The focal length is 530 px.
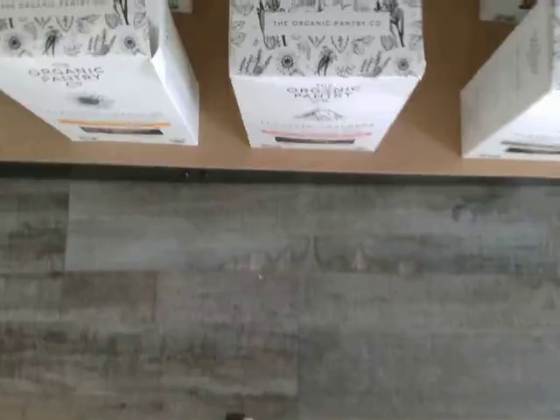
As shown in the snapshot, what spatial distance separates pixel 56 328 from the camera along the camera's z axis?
0.55 meters

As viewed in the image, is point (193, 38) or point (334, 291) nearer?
point (193, 38)

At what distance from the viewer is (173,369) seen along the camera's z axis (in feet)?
1.78

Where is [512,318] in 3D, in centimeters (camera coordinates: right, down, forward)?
(23.3, 10.3, 55.2)

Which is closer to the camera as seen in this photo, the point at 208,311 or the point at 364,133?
the point at 364,133

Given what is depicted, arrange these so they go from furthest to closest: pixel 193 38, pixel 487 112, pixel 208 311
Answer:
1. pixel 208 311
2. pixel 193 38
3. pixel 487 112

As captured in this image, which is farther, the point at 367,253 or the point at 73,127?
the point at 367,253

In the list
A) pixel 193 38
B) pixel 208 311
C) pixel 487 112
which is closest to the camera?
pixel 487 112

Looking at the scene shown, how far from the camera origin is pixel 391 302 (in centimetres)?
55.4

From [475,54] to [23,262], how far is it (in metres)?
0.51

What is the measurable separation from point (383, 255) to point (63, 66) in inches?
14.11

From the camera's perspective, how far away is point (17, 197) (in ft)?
1.87

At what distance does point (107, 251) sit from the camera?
562 millimetres

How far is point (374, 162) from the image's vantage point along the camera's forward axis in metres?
0.51

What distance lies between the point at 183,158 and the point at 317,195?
0.15 m

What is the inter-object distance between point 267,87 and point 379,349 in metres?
0.32

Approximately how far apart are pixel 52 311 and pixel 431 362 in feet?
1.30

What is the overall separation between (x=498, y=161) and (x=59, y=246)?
0.45 meters

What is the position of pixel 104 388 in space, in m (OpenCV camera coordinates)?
(-0.187, 0.172, 0.541)

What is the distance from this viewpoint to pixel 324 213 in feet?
1.87

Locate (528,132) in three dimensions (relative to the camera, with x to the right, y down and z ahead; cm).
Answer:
(18.6, -6.7, 41.0)

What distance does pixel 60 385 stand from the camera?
0.54 meters

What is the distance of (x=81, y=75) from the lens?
1.148ft
